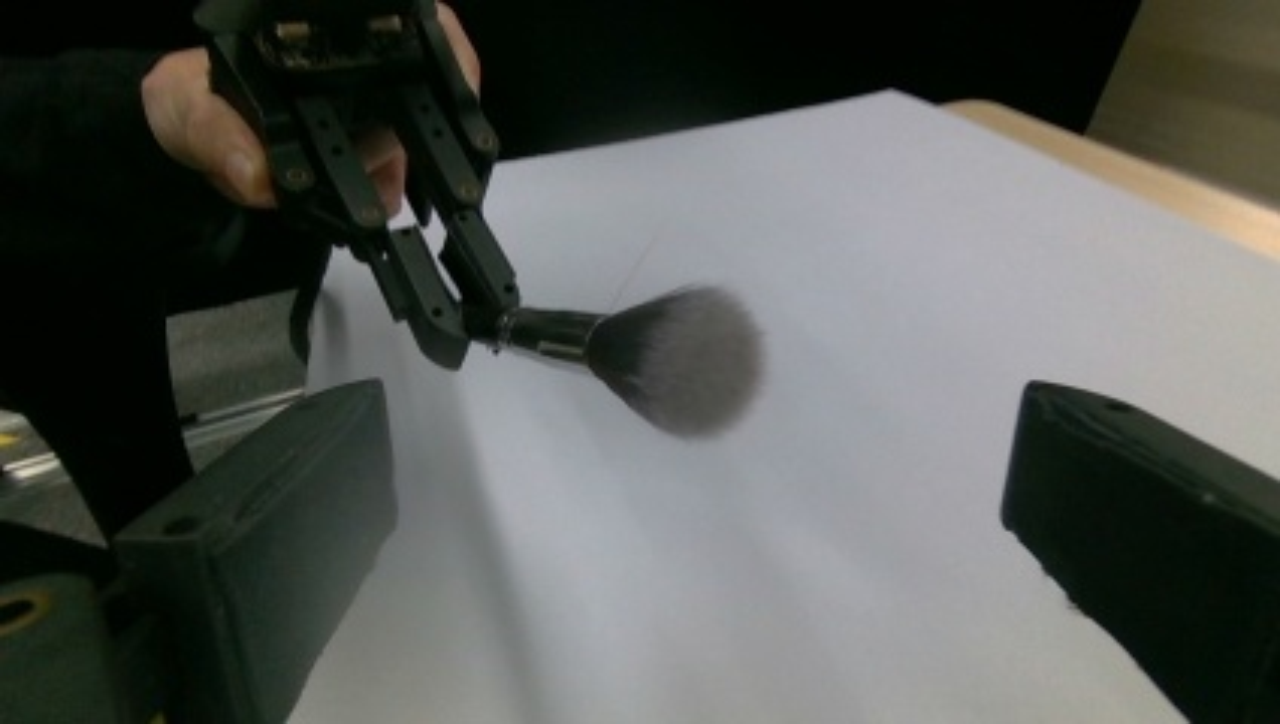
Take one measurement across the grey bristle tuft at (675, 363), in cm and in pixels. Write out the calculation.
Real size ≈ 2.5 cm
Opposite edges: (631, 408), (738, 301)
Apparent size = √((738 − 631)² + (408 − 301)²) = 151 px
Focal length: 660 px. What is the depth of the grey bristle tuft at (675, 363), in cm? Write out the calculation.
Depth = focal length × real size ÷ apparent size = 660 × 2.5 ÷ 151 = 10.9 cm
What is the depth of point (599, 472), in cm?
26.4
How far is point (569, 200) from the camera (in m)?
0.463
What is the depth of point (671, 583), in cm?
22.2
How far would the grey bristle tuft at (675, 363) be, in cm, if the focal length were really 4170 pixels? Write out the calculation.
Depth = focal length × real size ÷ apparent size = 4170 × 2.5 ÷ 151 = 69.0 cm
